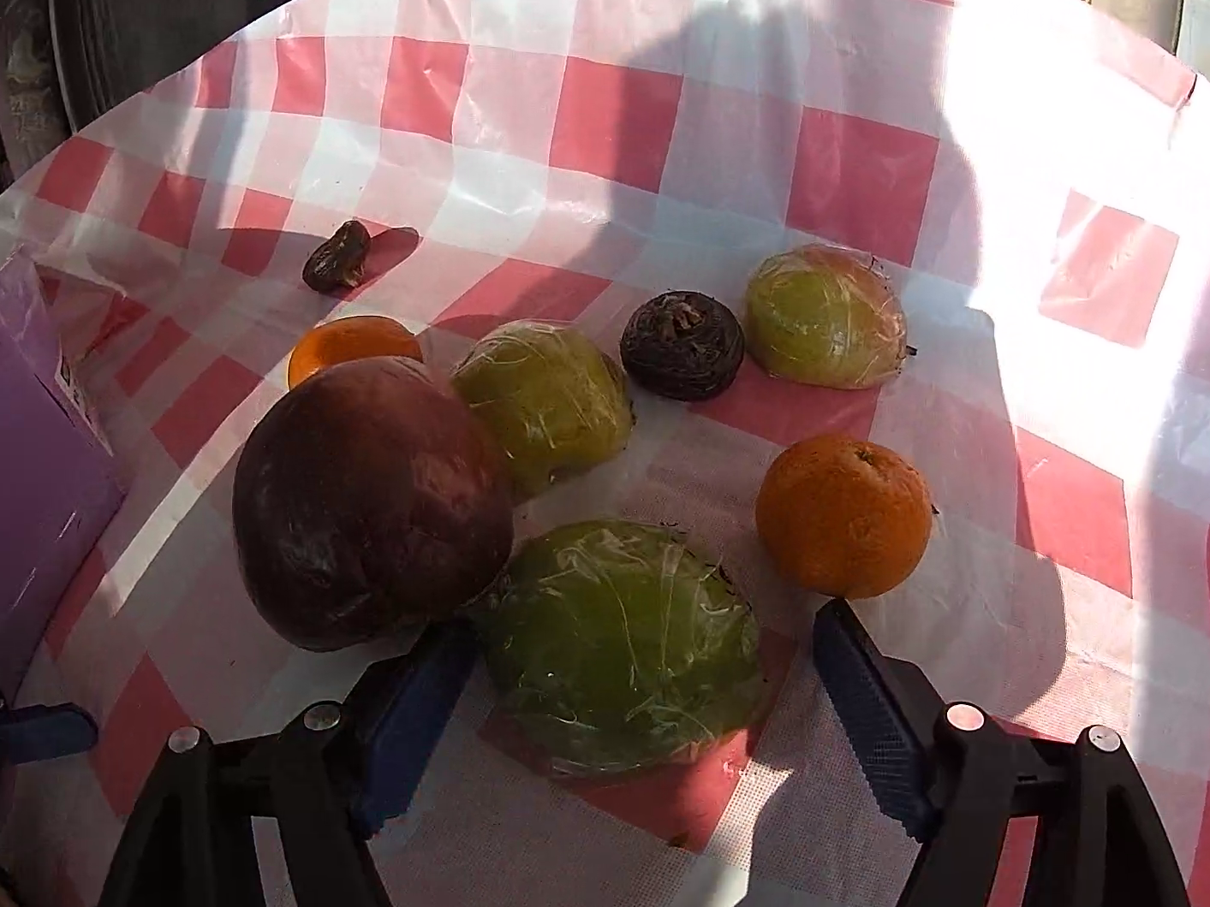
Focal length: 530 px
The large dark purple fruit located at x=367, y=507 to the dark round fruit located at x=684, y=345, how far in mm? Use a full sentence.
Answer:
The distance from the large dark purple fruit located at x=367, y=507 to the dark round fruit located at x=684, y=345 is 106 millimetres.
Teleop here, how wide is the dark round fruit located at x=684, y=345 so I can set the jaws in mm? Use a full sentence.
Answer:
The width of the dark round fruit located at x=684, y=345 is 38 millimetres.
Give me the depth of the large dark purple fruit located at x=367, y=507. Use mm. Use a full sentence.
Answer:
The depth of the large dark purple fruit located at x=367, y=507 is 81 millimetres.
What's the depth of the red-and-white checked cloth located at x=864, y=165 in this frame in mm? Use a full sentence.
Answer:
In this image, the depth of the red-and-white checked cloth located at x=864, y=165 is roughly 166 millimetres.
